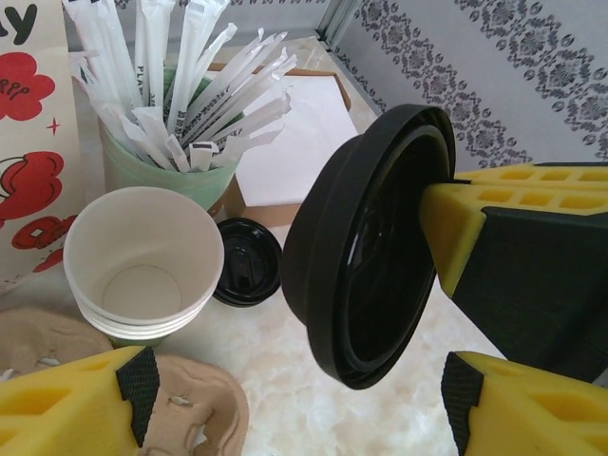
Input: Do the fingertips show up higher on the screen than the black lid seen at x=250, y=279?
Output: nope
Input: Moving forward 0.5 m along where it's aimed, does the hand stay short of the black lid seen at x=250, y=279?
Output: nope
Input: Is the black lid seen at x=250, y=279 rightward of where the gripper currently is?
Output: nope
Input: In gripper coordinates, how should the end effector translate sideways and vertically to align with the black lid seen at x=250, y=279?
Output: left: 0.051 m and down: 0.141 m
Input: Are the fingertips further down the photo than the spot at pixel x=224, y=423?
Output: nope
